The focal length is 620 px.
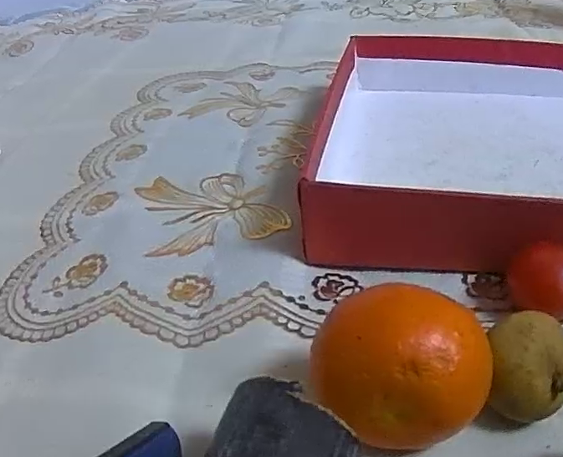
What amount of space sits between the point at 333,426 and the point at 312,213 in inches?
3.94

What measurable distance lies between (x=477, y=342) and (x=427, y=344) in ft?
0.047

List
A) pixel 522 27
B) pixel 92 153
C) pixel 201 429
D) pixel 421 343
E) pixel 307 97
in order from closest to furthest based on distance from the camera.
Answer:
pixel 421 343, pixel 201 429, pixel 92 153, pixel 307 97, pixel 522 27

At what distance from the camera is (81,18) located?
0.645 m

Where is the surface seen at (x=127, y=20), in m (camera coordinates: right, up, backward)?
(-0.161, 0.210, -0.596)

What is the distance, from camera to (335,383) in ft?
0.467

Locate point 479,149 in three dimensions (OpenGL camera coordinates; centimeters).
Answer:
(9.7, 4.0, -29.5)

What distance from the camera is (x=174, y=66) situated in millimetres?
450

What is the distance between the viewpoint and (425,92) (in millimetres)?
360

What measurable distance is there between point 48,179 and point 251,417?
0.228 metres

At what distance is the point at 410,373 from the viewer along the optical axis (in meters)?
0.134

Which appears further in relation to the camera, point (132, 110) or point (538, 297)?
point (132, 110)

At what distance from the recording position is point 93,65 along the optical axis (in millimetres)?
477

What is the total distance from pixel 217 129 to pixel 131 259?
0.401 ft

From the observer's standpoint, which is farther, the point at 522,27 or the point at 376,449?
the point at 522,27

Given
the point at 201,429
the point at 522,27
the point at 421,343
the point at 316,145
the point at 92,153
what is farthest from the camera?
the point at 522,27

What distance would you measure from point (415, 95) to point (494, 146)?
0.254 feet

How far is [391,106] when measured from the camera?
345mm

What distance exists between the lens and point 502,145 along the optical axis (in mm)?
296

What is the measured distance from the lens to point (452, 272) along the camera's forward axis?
215 mm

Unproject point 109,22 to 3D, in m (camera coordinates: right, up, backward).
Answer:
(-0.180, 0.210, -0.597)

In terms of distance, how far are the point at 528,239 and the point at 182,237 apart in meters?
0.132

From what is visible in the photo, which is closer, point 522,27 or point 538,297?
point 538,297
